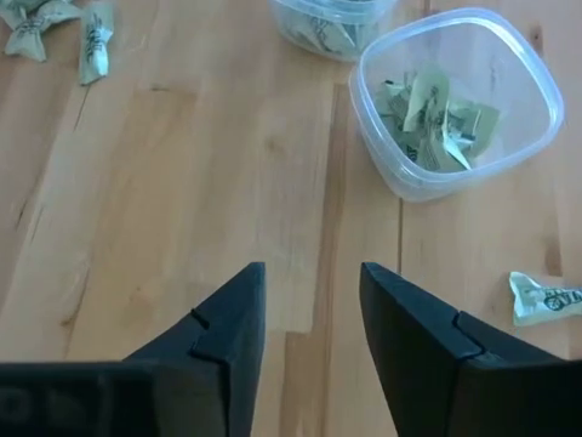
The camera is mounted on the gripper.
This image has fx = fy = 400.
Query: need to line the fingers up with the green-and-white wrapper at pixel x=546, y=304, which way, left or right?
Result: right
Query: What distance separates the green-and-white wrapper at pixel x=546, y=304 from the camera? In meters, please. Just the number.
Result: 0.194
